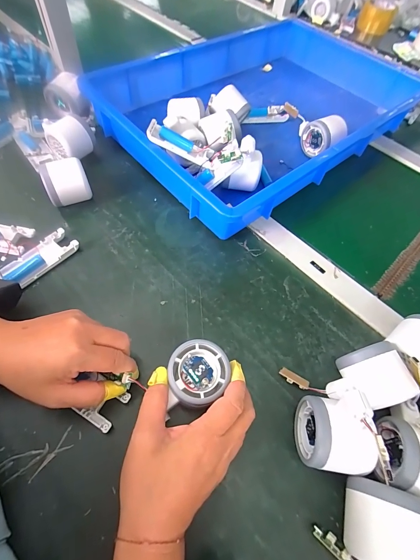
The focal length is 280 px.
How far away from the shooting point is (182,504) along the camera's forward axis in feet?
0.673

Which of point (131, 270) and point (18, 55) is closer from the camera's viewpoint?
point (131, 270)

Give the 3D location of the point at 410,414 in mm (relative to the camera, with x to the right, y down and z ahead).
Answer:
(198, 132, 282)

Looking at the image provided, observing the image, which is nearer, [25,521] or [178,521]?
[178,521]

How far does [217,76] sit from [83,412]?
655 mm

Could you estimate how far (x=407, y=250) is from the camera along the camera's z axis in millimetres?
422

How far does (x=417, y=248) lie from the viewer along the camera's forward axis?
42.5cm

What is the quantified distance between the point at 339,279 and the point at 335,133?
0.819ft

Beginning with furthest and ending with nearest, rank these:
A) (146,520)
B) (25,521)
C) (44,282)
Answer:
1. (44,282)
2. (25,521)
3. (146,520)

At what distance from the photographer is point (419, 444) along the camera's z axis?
24.9 cm

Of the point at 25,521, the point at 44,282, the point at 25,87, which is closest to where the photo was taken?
the point at 25,521

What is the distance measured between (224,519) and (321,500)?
92 millimetres

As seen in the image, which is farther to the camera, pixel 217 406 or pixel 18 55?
pixel 18 55

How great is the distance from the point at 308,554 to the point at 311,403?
0.395 feet

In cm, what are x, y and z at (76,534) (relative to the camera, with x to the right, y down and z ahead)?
(-11.1, 21.2, 23.2)

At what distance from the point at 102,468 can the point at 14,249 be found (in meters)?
0.279

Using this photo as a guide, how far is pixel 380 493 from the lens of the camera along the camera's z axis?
0.748ft

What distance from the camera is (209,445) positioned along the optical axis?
0.717ft

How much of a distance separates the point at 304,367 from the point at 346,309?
0.331 feet

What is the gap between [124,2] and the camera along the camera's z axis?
75.4 centimetres

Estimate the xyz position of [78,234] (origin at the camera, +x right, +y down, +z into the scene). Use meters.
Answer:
(-0.182, -0.064, 0.380)

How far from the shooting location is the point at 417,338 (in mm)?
295

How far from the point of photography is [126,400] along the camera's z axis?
0.279m
